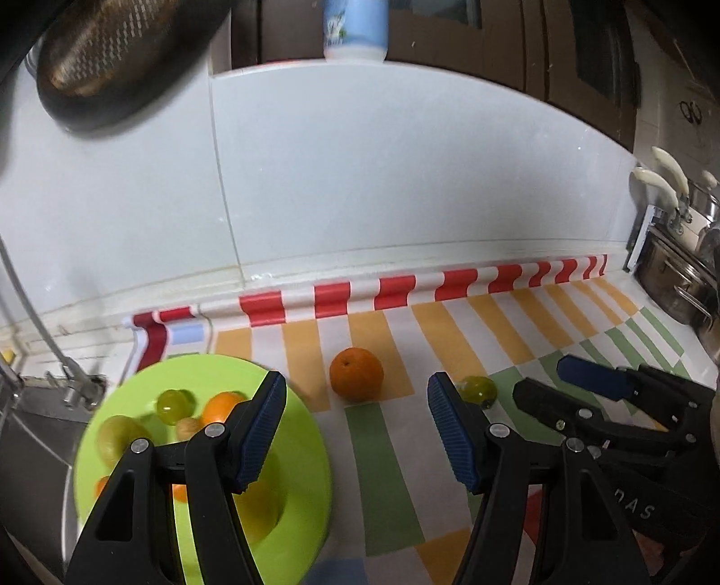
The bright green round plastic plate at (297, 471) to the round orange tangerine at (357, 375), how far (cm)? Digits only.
8.0
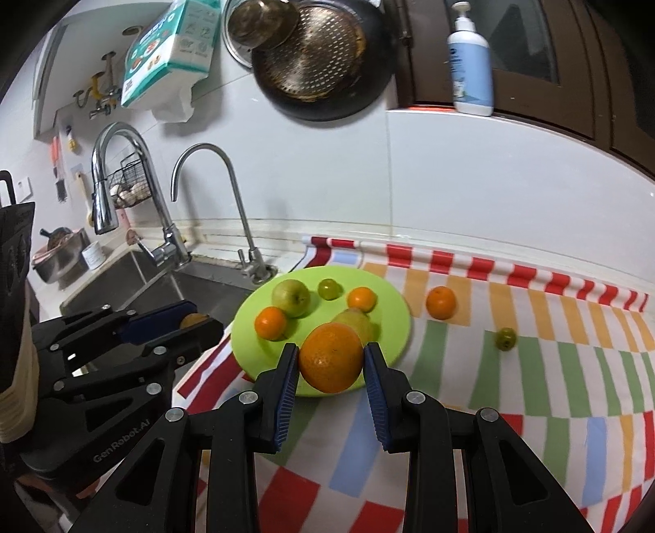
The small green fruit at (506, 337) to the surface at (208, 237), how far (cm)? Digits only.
64.8
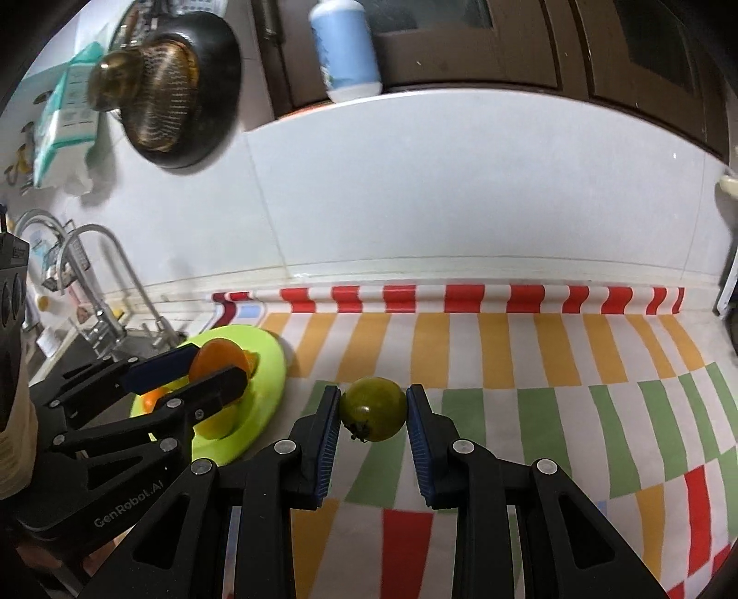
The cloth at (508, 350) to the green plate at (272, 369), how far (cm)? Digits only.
24.4
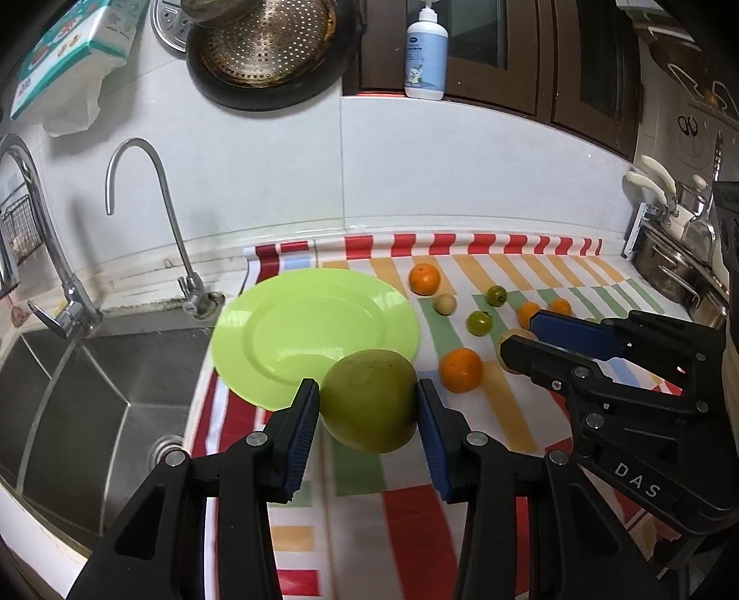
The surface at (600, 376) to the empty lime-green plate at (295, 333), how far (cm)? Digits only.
27.7
